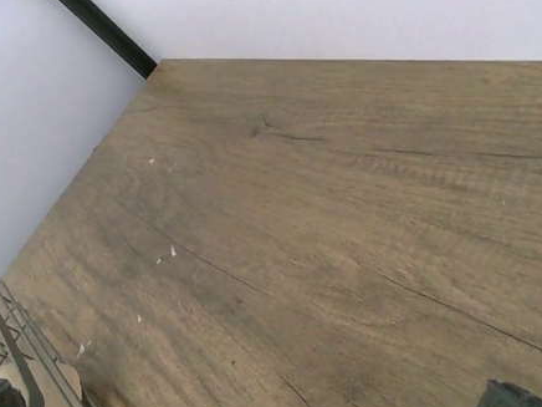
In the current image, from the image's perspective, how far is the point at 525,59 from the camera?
1.083 ft

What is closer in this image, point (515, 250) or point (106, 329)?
point (515, 250)

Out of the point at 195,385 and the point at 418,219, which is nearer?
the point at 418,219

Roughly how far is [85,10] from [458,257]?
2.316ft

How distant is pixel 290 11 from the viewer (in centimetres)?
45.5

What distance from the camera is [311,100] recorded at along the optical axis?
0.462 meters

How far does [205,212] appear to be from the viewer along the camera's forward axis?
0.467 m

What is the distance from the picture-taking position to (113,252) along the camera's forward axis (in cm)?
54.3

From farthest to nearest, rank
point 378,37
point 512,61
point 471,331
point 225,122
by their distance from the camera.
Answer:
point 225,122 → point 378,37 → point 512,61 → point 471,331

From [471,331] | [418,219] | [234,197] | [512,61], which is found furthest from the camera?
[234,197]

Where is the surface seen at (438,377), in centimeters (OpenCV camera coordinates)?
(8.5, 8.9, 24.6)

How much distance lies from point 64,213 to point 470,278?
61.0 cm

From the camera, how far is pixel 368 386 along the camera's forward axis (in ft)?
0.871

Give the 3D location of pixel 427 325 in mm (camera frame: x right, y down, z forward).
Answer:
(85, 67, 266)

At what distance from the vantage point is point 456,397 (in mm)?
235

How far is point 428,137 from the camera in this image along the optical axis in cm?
34.4

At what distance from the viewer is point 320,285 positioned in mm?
329

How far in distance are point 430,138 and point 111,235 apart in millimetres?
384

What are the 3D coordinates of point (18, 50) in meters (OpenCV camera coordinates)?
(-0.389, -0.235, 0.735)

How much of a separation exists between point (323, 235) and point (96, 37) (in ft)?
2.049

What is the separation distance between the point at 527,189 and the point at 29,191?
749mm

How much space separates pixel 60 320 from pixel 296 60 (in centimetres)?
38.9

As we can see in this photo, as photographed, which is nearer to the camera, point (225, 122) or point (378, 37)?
point (378, 37)
